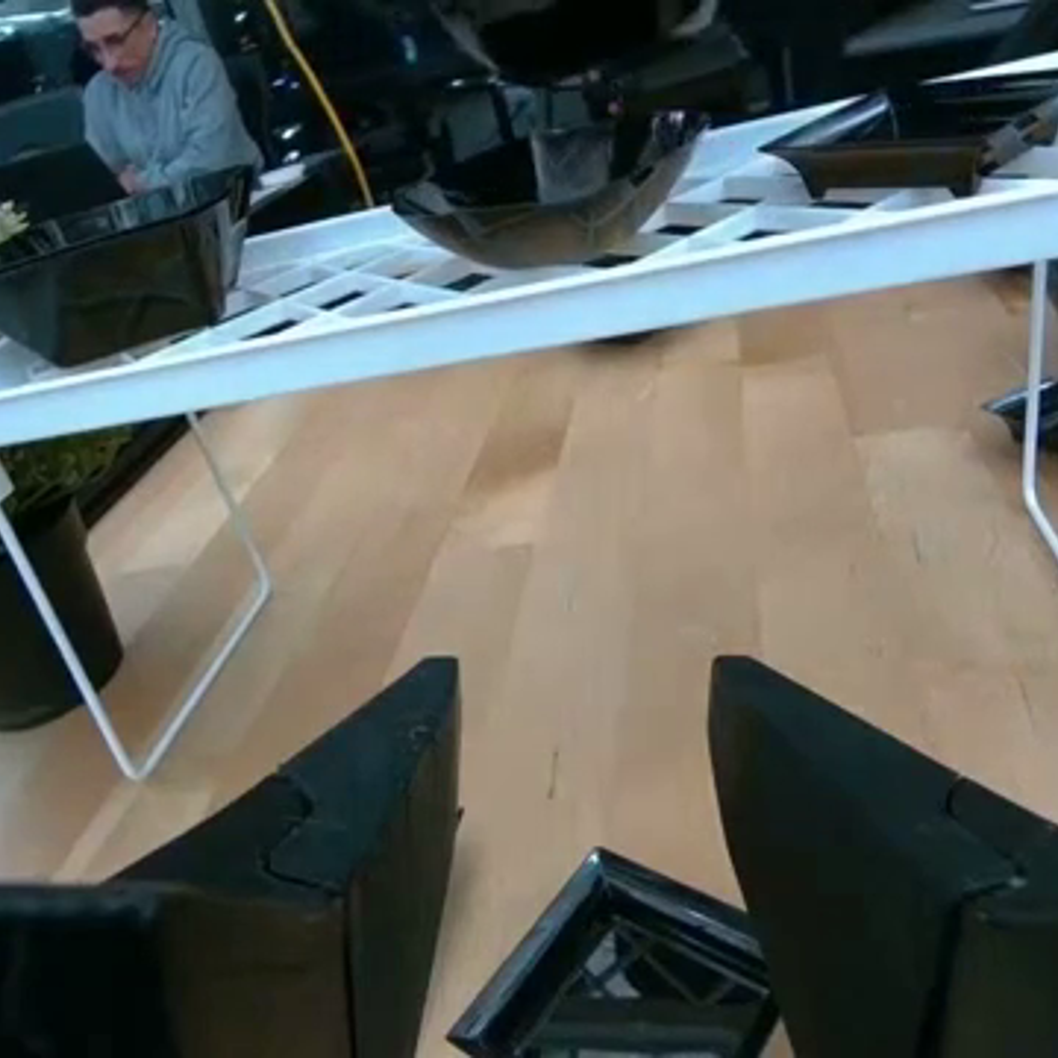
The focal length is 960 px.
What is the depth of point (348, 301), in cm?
29.0
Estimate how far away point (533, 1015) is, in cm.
22.3
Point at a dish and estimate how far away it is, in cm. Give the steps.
Location: (542, 201)
Edges: (410, 223), (679, 176)
Size in pixels = √((679 - 410)² + (223 - 176)²) = 273 px
Actual size ≈ 6.8 cm
Distance from the camera = focal length · actual size / size in pixels = 960 · 6.8 / 273 = 23.9 cm
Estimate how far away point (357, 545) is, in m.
0.466
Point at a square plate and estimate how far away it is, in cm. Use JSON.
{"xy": [636, 971], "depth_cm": 22.8}
